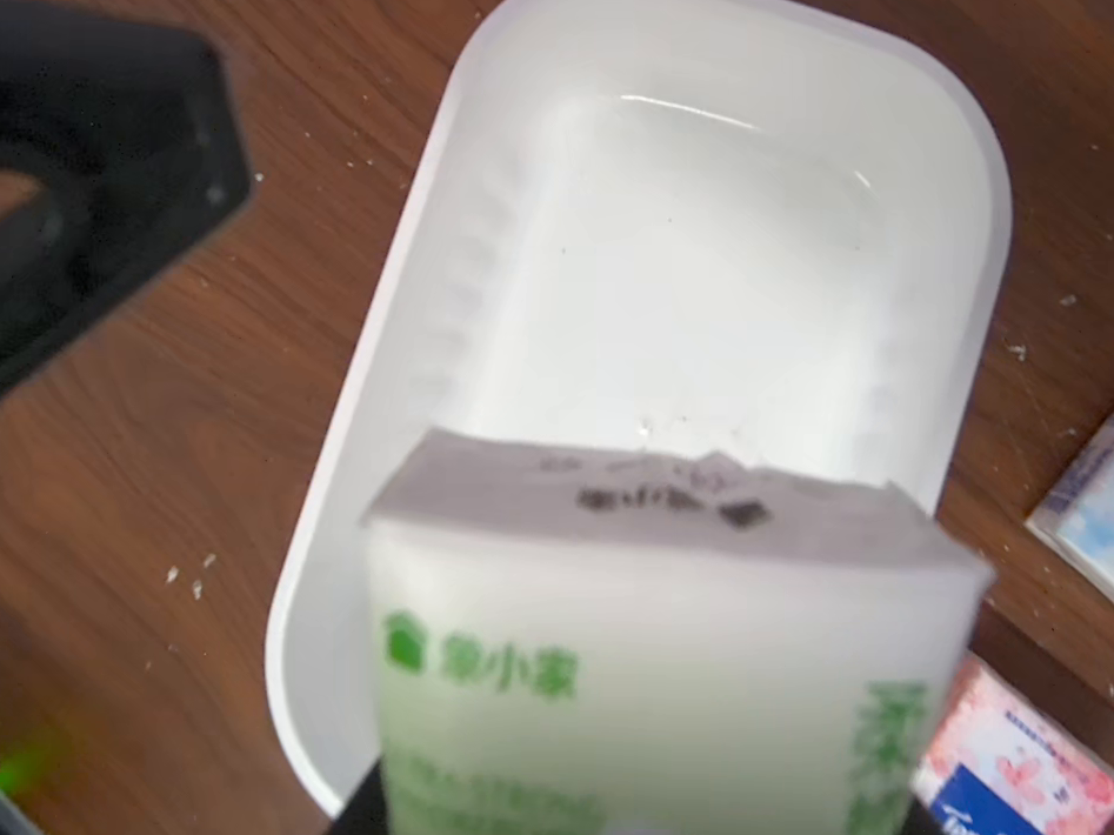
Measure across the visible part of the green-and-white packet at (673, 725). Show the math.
Actual size ≈ 4.9 cm
Opposite edges: (380, 725), (935, 725)
Apparent size = 935 - 380 = 555 px
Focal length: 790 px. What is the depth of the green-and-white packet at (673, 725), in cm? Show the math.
Distance = focal length × actual size / apparent size = 790 × 4.9 / 555 = 7.0 cm
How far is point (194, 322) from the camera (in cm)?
31.1
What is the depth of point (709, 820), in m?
0.069
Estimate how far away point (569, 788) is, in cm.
6.9
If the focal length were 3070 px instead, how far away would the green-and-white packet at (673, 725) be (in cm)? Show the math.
Distance = focal length × actual size / apparent size = 3070 × 4.9 / 555 = 27.1 cm
